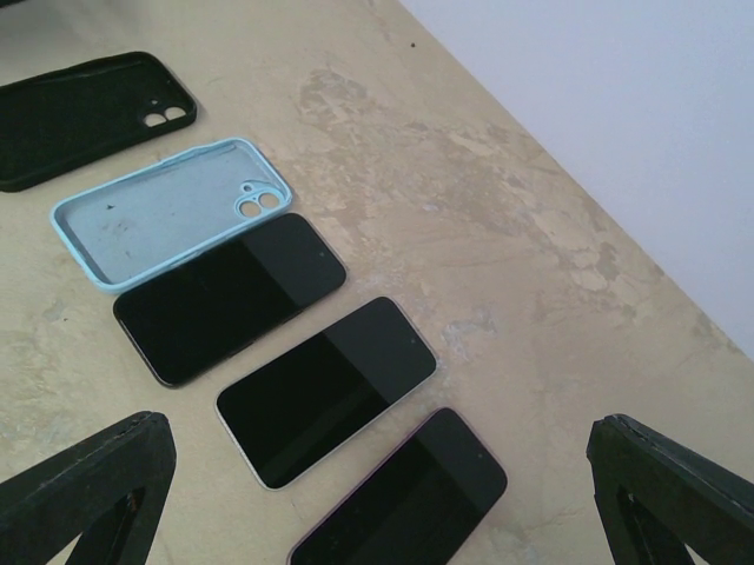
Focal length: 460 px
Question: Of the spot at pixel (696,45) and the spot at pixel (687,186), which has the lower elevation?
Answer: the spot at pixel (687,186)

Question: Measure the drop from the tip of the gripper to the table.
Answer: 0.211 metres

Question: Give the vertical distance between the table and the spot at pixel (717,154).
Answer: 0.115 metres

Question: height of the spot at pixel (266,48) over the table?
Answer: 0.000 metres

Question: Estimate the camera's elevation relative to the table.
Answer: 0.305 metres

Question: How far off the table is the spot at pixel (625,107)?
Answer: 0.090 metres

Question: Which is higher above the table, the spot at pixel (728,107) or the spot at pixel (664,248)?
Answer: the spot at pixel (728,107)

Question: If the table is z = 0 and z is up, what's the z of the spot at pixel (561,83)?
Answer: 0.063 metres

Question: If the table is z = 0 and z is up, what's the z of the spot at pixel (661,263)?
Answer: 0.000 metres

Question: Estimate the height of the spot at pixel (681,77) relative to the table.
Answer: 0.139 metres

